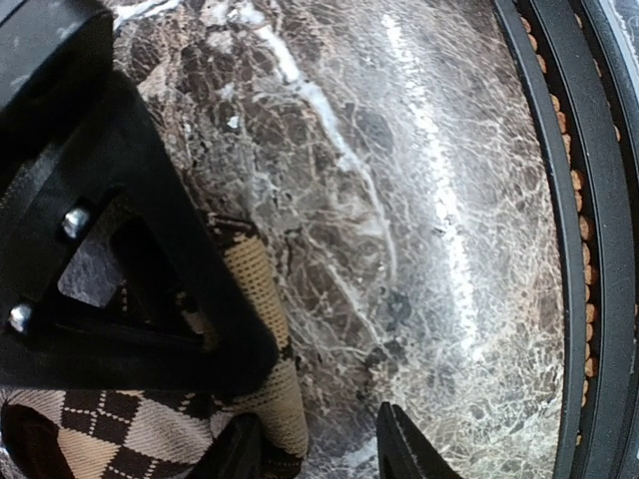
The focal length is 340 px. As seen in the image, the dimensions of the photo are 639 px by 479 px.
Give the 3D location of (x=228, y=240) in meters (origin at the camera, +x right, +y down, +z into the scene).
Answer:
(-0.021, 0.000, 0.086)

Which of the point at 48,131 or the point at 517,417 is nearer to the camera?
the point at 48,131

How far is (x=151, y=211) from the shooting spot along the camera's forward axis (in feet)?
0.190

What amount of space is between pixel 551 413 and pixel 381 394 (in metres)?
0.075

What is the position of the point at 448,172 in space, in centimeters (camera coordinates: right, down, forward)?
(4.3, -2.1, 9.9)

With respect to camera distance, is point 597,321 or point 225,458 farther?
point 597,321

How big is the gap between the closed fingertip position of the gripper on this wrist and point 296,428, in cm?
1.2

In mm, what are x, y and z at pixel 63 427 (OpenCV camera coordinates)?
(-116, 88, 115)

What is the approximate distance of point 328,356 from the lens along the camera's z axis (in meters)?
0.107

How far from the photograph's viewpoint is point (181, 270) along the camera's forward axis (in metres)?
0.066

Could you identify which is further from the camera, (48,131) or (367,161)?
(367,161)

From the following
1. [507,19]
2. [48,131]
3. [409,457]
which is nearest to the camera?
[48,131]

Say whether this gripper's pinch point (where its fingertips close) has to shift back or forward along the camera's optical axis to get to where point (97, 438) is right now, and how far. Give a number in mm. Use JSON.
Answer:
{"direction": "forward", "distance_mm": 22}

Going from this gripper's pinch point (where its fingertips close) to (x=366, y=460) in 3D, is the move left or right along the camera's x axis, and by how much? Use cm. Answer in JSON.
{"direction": "right", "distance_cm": 1.9}

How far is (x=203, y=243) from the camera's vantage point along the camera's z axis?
68 mm

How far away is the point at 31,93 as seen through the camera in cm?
2.8

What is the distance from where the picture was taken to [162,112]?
0.346 ft

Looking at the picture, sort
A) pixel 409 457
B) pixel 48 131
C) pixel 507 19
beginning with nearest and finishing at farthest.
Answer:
pixel 48 131 → pixel 409 457 → pixel 507 19

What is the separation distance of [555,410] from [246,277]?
130 mm

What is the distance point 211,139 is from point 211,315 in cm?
5.9

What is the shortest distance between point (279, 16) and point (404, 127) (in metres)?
0.057

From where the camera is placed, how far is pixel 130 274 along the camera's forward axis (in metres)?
0.094

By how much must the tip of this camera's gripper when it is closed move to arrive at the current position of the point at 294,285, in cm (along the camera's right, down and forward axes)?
(-0.8, -4.0, 1.4)

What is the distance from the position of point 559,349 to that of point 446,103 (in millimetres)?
97

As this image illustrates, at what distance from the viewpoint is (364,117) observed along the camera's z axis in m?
0.100

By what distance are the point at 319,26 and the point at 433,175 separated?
62mm

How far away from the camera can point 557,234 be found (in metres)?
0.097
